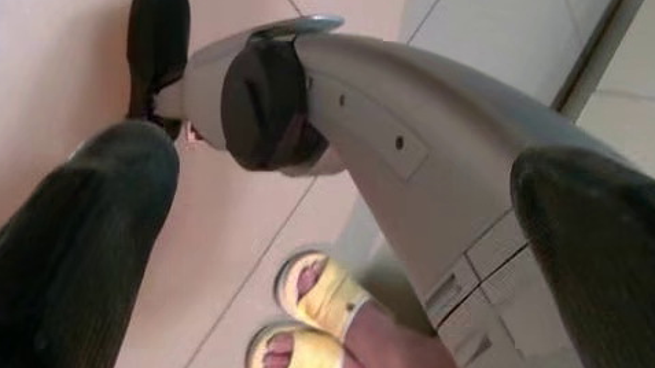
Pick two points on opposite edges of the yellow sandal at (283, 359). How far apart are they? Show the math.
True size ≈ 14.3 cm
Endpoints: (247, 359), (343, 359)
Apparent size = 343 - 247 = 96 px
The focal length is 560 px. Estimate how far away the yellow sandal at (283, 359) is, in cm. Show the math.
Distance from the camera = focal length × true size / apparent size = 560 × 14.3 / 96 = 83.4 cm
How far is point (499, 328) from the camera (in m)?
0.17
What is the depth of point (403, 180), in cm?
22.9
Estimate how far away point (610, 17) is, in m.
1.30
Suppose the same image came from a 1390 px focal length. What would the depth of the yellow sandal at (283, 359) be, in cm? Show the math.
Distance from the camera = focal length × true size / apparent size = 1390 × 14.3 / 96 = 207.1 cm
